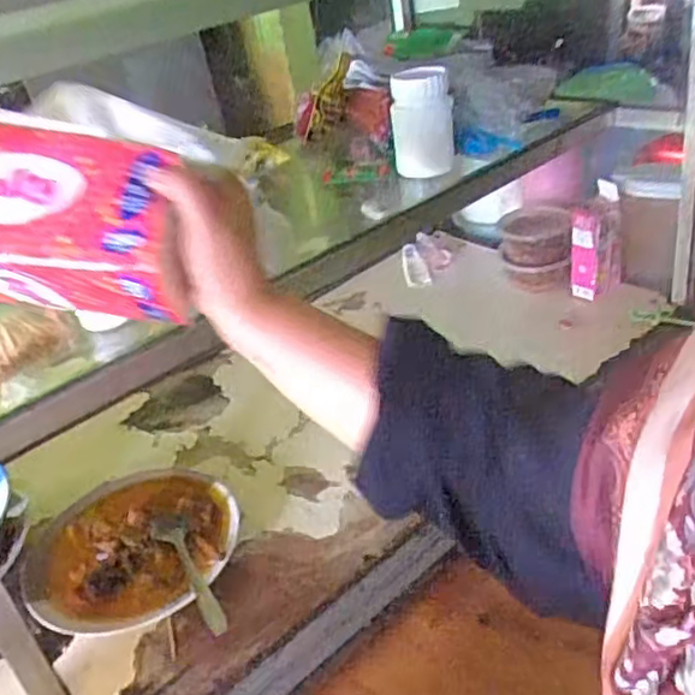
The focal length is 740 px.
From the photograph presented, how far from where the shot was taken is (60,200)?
1.392 ft

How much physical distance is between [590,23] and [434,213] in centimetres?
50.2

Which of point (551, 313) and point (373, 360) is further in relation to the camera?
point (551, 313)

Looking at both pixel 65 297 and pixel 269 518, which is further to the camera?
pixel 269 518

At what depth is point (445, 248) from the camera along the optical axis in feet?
3.886

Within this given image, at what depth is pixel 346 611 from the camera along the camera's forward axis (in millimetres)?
659

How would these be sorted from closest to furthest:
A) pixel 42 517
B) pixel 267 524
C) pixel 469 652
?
1. pixel 469 652
2. pixel 267 524
3. pixel 42 517

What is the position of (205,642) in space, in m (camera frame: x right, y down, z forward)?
(-0.122, 0.253, 0.631)

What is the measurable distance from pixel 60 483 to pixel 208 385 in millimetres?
216

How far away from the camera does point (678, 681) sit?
29.2 cm

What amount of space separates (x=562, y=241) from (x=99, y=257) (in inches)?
29.01

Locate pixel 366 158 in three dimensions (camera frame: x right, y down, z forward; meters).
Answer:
(0.021, -0.218, 0.846)

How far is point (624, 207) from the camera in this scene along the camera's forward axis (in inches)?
37.79

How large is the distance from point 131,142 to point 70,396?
8.02 inches

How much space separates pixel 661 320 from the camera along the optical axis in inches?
36.93

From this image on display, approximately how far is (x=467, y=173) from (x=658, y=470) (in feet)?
1.793

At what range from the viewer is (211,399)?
0.954 metres

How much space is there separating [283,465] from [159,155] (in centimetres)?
45.8

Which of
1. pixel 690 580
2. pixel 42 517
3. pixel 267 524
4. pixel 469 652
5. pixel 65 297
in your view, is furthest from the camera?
pixel 42 517

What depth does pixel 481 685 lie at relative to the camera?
0.610 metres

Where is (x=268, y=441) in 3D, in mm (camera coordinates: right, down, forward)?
(-92, 110, 859)

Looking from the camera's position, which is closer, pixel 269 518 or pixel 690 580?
pixel 690 580

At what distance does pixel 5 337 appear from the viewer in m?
0.594
